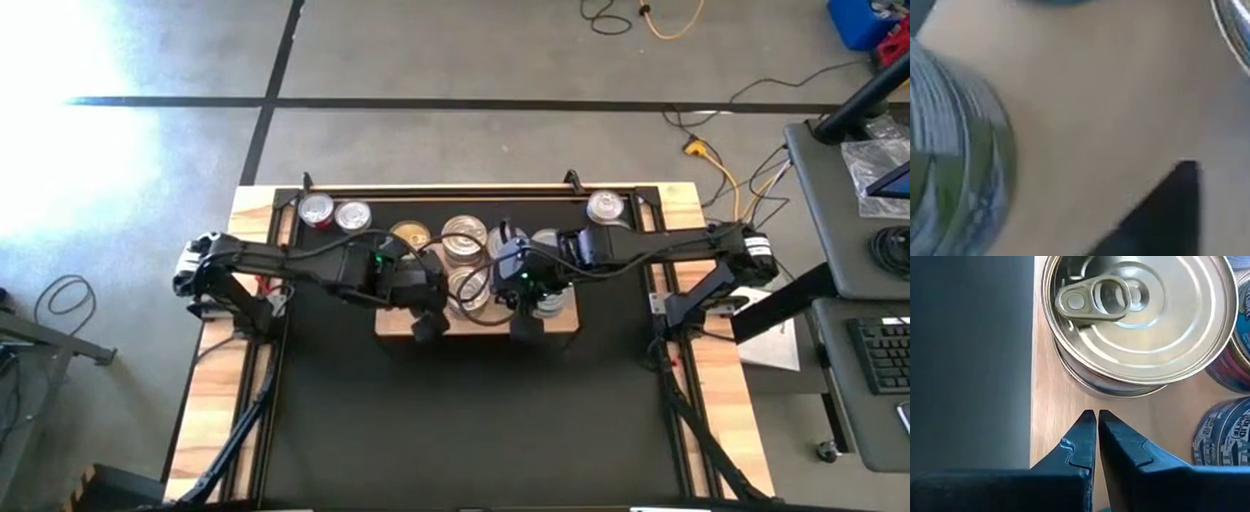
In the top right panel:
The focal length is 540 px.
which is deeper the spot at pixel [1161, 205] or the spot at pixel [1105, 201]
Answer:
the spot at pixel [1105, 201]
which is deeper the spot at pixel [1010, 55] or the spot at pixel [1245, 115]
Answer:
the spot at pixel [1010, 55]
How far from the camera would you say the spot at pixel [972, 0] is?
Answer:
20.2 cm
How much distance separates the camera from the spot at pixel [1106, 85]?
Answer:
18.1 cm
